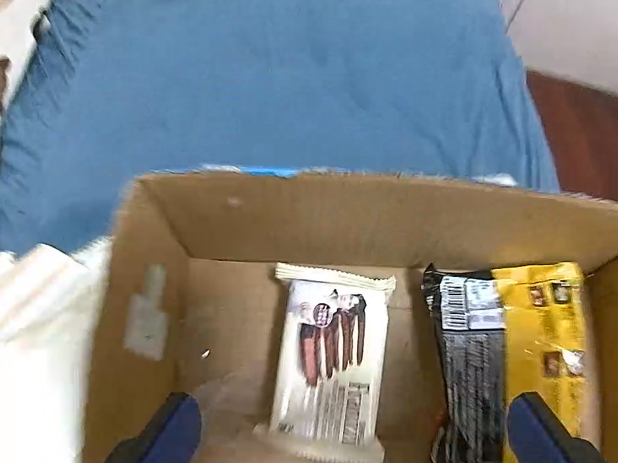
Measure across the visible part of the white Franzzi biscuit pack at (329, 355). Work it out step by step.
Actual span: about 11.4 cm
Opposite edges: (318, 459), (339, 271)
Span in the image = sqrt((339 - 318)^2 + (459 - 271)^2) = 189 px
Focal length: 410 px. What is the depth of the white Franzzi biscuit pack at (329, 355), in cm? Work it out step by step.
Distance from the camera = focal length * actual span / span in the image = 410 * 11.4 / 189 = 24.7 cm
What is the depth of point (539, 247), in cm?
25.7
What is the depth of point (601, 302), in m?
0.277
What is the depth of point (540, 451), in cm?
8.7
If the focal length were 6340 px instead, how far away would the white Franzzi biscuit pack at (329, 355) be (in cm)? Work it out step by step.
Distance from the camera = focal length * actual span / span in the image = 6340 * 11.4 / 189 = 382.4 cm
